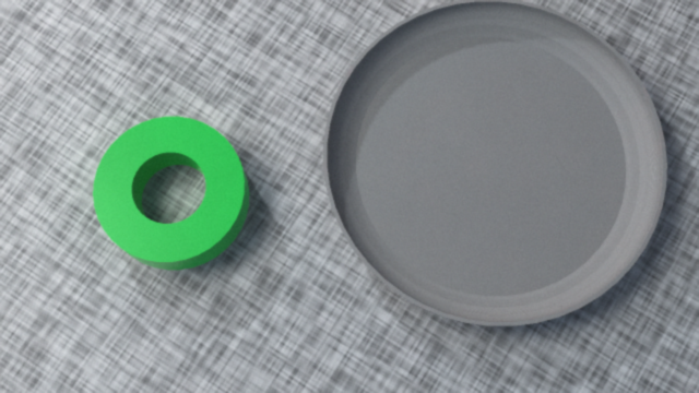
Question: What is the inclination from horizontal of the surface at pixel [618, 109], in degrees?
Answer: About 25 deg

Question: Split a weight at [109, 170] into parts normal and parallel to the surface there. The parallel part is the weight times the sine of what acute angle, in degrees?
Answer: About 0 deg

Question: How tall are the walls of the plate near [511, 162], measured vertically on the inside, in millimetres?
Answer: About 12 millimetres

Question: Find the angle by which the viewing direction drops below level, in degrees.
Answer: About 75 deg

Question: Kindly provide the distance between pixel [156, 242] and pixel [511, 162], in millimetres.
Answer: About 160 millimetres

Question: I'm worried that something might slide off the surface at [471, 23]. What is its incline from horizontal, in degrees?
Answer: About 30 deg

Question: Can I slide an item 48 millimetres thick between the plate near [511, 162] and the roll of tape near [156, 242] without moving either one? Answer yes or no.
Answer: No

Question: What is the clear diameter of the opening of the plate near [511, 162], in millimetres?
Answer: About 147 millimetres

